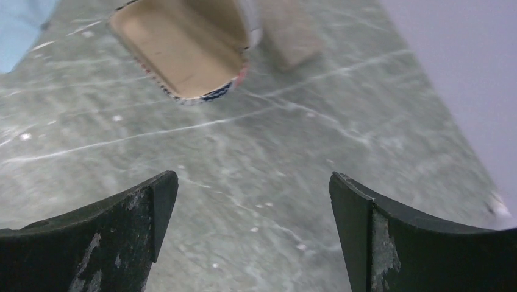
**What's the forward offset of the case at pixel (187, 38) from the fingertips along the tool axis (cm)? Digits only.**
13.4

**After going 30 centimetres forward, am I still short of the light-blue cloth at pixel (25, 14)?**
no

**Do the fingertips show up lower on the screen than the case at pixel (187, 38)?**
yes

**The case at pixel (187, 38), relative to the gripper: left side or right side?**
left

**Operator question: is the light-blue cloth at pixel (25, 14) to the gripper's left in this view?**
yes

